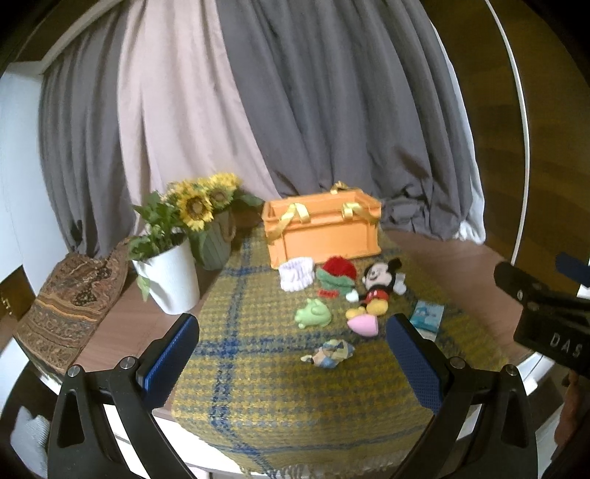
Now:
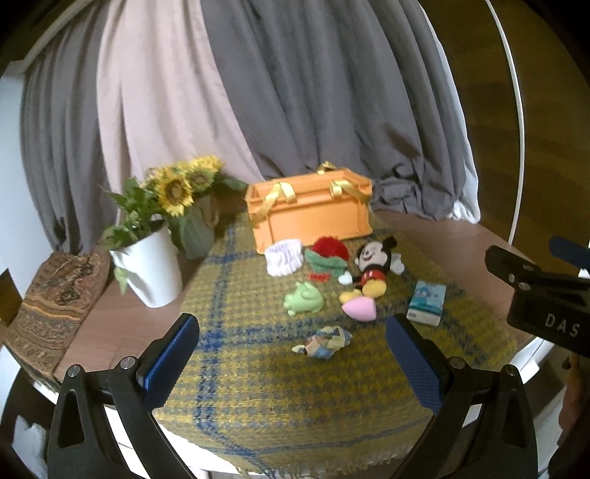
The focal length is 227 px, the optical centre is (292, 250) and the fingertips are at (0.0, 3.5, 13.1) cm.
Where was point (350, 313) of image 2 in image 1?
[355, 328]
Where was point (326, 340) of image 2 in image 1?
[331, 352]
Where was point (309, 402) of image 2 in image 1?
[313, 405]
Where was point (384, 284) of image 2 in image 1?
[387, 304]
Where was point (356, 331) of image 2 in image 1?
[359, 344]
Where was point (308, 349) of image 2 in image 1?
[314, 359]
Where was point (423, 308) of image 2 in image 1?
[421, 326]
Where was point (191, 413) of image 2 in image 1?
[207, 412]
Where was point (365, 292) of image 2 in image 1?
[369, 310]
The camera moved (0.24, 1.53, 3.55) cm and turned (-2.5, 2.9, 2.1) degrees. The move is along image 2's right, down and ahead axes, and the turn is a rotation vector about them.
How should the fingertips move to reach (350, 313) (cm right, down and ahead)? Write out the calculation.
In image 1: (355, 328)
Lens distortion: small
Without the rotation = (355, 328) rotated by (2.5, -2.9, -2.1) degrees = (345, 314)
Parallax in x = 345 − 350 = -5 px, too small to triangulate
Depth ≈ 30.7 cm
Right of the camera ≈ 8.3 cm
Down from the camera ≈ 8.9 cm
From the fingertips = (right, down, depth) − fingertips = (8.3, 8.9, 30.7) − (0.0, 3.5, 13.1) = (8.3, 5.4, 17.6) cm
Is that point where the fingertips would close? no
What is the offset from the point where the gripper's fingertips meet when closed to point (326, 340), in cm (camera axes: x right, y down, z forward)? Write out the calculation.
In image 1: (331, 352)
Lens distortion: small
Without the rotation = (331, 352) rotated by (2.5, -2.9, -2.1) degrees = (322, 338)
Parallax in x = 322 − 326 = -4 px, too small to triangulate
Depth ≈ 25.6 cm
Right of the camera ≈ 4.2 cm
Down from the camera ≈ 10.8 cm
From the fingertips = (right, down, depth) − fingertips = (4.2, 10.8, 25.6) − (0.0, 3.5, 13.1) = (4.2, 7.3, 12.5) cm
Is that point where the fingertips would close? no
